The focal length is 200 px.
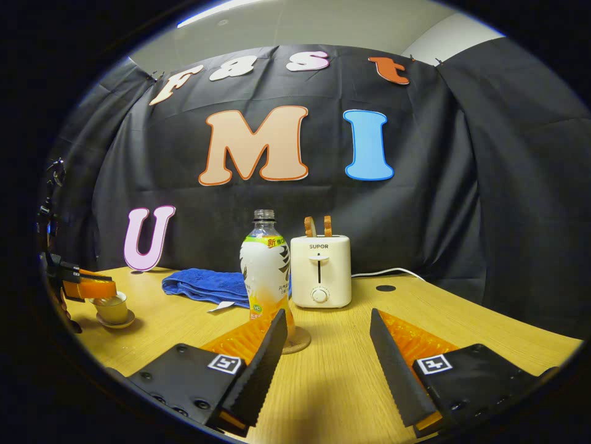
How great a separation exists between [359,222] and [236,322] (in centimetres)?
46.7

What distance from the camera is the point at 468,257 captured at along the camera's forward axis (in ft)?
1.502

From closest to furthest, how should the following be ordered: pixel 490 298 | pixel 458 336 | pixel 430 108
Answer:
1. pixel 458 336
2. pixel 490 298
3. pixel 430 108

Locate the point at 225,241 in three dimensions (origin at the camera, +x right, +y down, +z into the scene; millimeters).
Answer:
(-242, 73, 641)

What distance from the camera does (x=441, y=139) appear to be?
51.0 cm

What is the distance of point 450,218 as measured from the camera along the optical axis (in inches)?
19.56

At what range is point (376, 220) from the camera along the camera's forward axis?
57.2cm

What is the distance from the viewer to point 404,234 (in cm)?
55.8

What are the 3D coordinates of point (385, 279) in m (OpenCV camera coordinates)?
(0.276, 0.206, 0.546)

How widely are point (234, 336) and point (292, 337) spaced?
192mm

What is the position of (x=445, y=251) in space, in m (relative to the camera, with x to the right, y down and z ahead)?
(0.492, 0.114, 0.505)

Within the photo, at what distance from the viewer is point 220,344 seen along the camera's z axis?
87mm

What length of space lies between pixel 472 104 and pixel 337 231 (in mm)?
796

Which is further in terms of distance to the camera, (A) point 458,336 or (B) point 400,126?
(B) point 400,126

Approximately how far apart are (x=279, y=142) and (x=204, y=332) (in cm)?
59.5

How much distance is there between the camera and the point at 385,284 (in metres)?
0.493

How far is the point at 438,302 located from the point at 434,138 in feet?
2.041

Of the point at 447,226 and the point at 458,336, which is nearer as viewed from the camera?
the point at 458,336

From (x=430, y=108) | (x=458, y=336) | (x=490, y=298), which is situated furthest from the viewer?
(x=430, y=108)

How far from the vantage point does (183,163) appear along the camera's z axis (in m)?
0.628

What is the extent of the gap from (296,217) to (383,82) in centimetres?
72.9

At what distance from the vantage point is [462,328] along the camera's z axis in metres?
0.179
